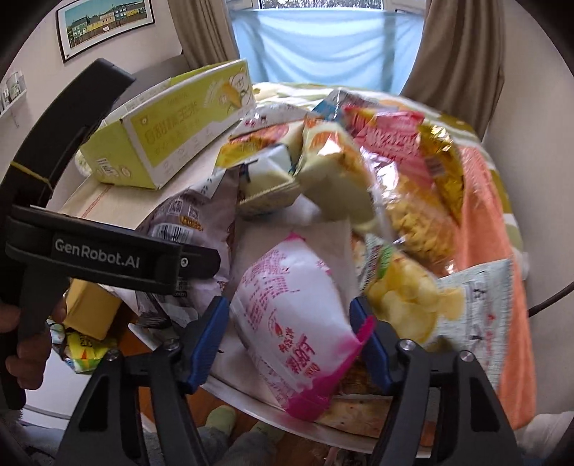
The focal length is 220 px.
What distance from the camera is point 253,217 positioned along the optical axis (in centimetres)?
16.9

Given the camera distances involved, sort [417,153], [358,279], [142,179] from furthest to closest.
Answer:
[142,179] > [417,153] > [358,279]

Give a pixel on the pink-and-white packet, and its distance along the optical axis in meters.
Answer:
[294, 308], 0.094 meters

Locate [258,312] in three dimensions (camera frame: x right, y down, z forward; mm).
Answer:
(-15, 34, 106)

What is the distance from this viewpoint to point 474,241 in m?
0.16

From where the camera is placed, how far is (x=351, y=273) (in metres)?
0.14

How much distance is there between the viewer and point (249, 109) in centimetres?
37.8

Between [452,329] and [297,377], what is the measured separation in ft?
0.24

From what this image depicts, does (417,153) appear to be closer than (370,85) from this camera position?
Yes

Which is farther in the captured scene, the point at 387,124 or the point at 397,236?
the point at 387,124

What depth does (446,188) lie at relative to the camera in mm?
186

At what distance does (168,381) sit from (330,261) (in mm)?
122

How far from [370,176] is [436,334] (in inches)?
4.80

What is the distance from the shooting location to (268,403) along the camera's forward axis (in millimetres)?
117

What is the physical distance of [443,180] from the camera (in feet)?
0.61

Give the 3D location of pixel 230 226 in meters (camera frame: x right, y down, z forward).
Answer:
(-0.040, -0.013, 0.150)

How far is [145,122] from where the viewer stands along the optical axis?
0.637 ft

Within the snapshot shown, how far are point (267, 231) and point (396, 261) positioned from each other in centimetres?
9.5
